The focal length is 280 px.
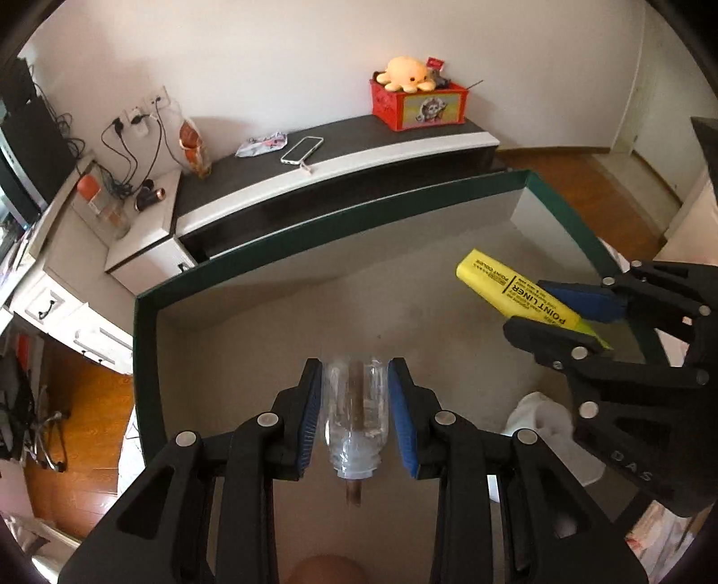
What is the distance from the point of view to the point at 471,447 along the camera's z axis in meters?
0.06

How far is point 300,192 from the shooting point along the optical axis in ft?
2.50

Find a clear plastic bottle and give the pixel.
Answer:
[355, 418]

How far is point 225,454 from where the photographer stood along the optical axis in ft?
0.21

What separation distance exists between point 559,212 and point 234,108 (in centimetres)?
101.6

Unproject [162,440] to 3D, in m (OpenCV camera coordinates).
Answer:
(-0.094, 0.072, 0.099)

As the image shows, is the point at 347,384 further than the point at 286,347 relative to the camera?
No

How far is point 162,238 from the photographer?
2.167 ft

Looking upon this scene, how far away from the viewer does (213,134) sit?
0.79 metres

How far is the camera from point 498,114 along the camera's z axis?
1.11 metres

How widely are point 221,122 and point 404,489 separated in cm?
109.1

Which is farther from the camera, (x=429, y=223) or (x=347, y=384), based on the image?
(x=429, y=223)

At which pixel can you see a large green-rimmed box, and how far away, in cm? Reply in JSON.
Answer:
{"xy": [148, 359], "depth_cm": 11.7}

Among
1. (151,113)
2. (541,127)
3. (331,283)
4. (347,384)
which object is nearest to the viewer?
(347,384)

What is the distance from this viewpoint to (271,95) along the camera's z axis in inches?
30.05

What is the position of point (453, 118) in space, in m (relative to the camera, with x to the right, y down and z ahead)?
(0.390, -0.685, 0.861)

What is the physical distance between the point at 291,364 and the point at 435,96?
1.01 metres

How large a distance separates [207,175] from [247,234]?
0.30m

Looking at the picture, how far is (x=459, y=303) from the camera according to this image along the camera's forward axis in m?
0.17
